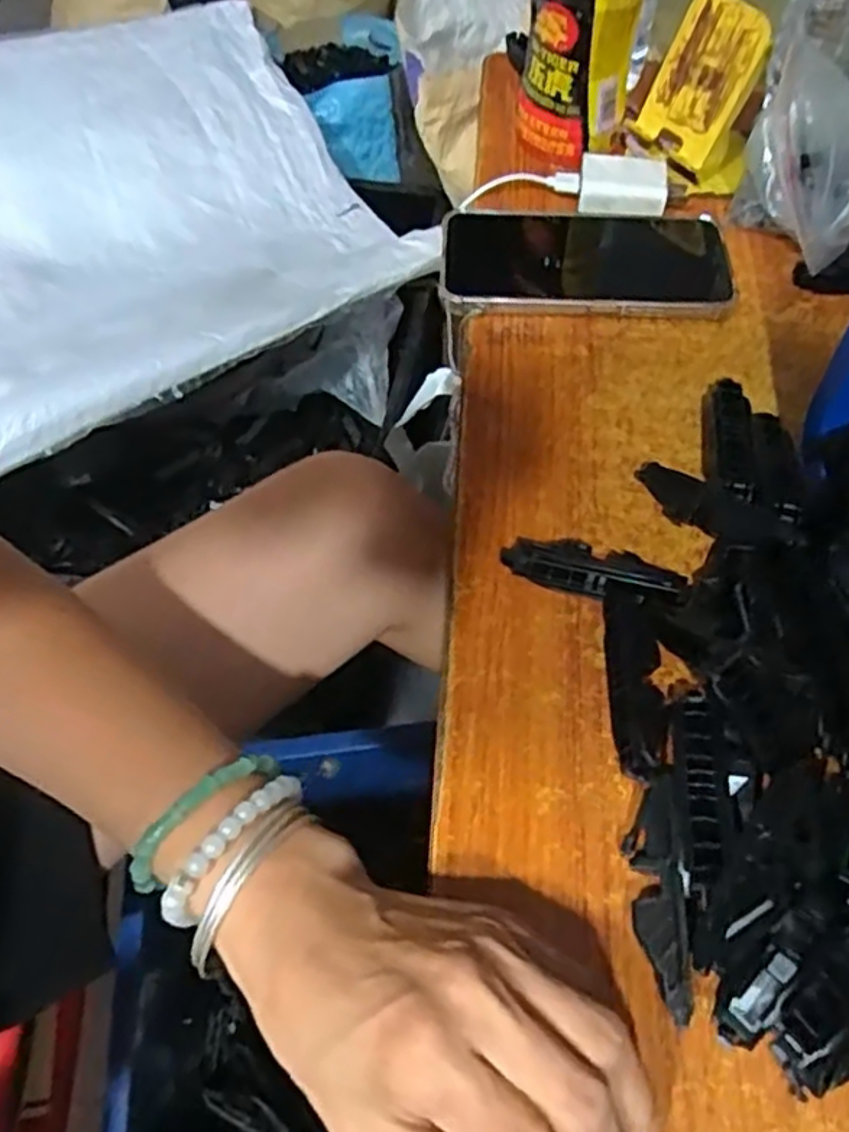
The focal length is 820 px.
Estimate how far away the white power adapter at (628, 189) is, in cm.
50.3
